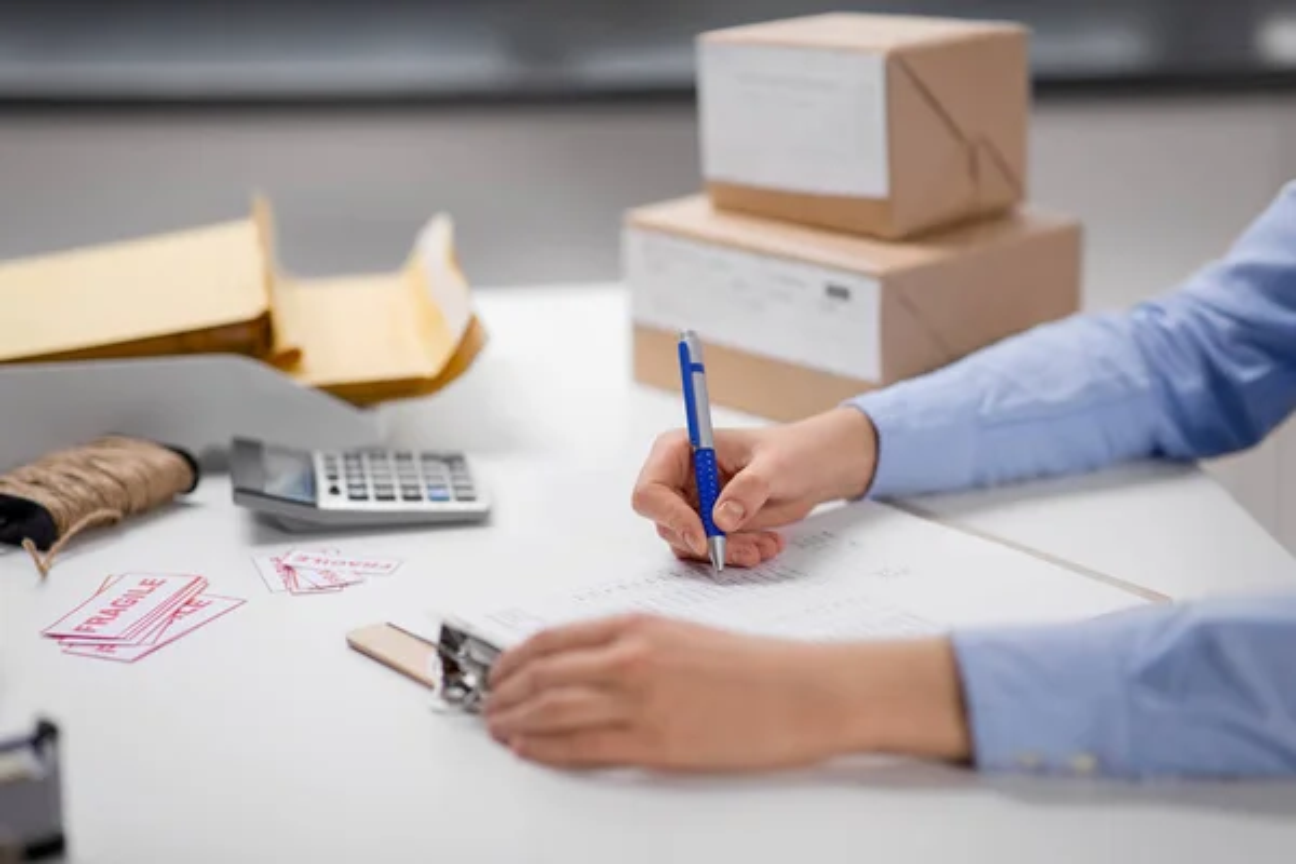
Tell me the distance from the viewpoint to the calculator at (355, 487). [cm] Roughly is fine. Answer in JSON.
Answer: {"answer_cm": 117}
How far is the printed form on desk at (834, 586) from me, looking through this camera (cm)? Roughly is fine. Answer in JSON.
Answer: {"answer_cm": 106}
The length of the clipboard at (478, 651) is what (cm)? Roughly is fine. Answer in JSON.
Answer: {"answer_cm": 29}
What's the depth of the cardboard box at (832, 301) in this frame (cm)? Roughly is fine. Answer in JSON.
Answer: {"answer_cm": 127}
